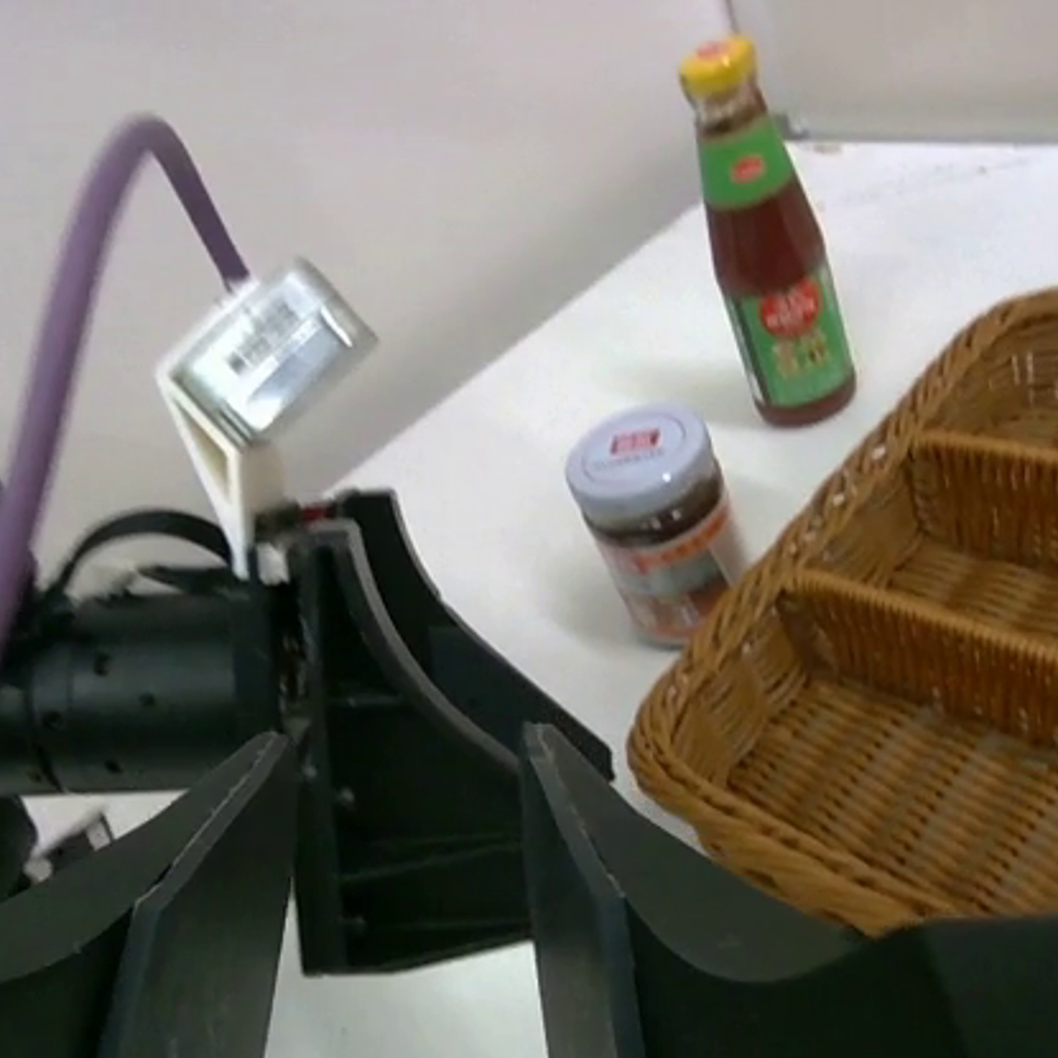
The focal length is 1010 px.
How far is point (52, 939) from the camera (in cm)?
7.3
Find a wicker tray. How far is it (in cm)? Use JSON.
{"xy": [972, 694], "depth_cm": 34.8}
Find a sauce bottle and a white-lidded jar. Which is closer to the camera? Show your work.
Sauce bottle: at (773, 268), depth: about 47.6 cm
White-lidded jar: at (643, 472), depth: about 40.8 cm
Comparison: 40.8 < 47.6
Answer: white-lidded jar
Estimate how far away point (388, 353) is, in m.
0.769
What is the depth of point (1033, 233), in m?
0.560
